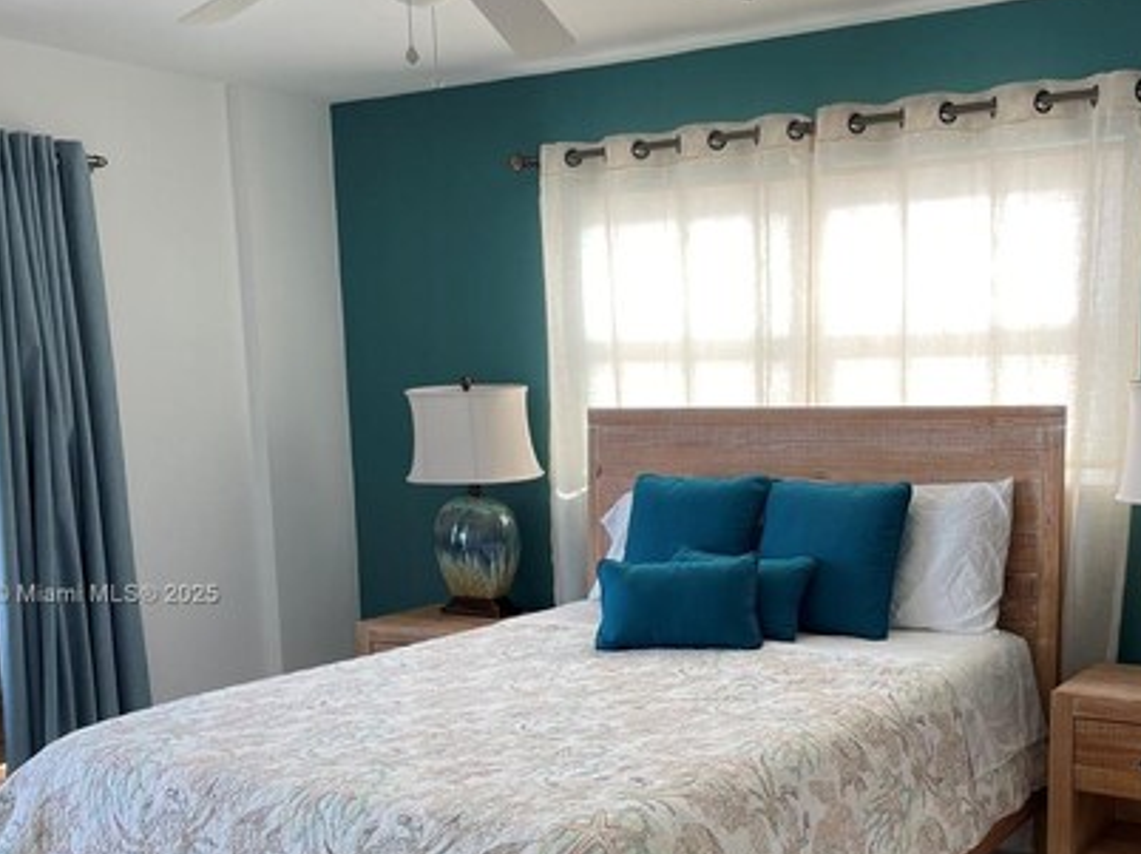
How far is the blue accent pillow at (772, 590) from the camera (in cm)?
346.3
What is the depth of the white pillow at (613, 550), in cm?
421.9
